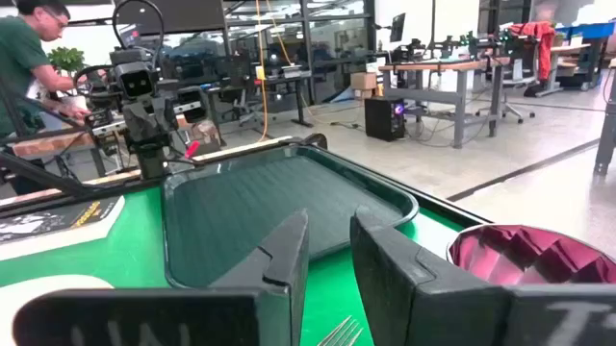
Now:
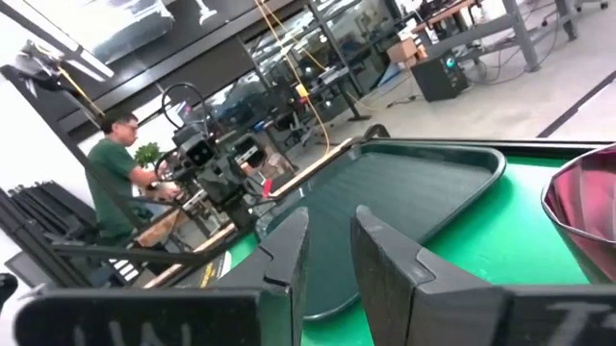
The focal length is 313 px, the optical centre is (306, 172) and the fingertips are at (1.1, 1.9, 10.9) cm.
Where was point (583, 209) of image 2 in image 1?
[470, 268]
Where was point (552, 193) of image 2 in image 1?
[456, 245]
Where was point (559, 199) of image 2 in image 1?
[458, 253]
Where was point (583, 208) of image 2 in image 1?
[470, 268]
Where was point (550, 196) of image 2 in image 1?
[453, 247]
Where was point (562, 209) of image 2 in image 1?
[458, 261]
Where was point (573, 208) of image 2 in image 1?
[464, 264]
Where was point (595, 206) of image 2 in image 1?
[477, 268]
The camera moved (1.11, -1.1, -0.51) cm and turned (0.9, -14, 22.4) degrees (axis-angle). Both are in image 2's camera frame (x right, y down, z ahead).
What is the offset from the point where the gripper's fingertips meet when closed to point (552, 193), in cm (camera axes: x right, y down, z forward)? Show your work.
In image 1: (456, 245)
Lens distortion: small, but the parallax is too slight for a reliable depth
Depth by eye: about 17.1 cm
Right of the camera: about 13.7 cm
Down from the camera: about 1.2 cm
From the fingertips = (right, down, depth) - fingertips = (13.7, 1.2, 17.1) - (1.1, 1.9, 10.9) = (12.6, -0.7, 6.2) cm
Would the fingertips close on that exact spot? no
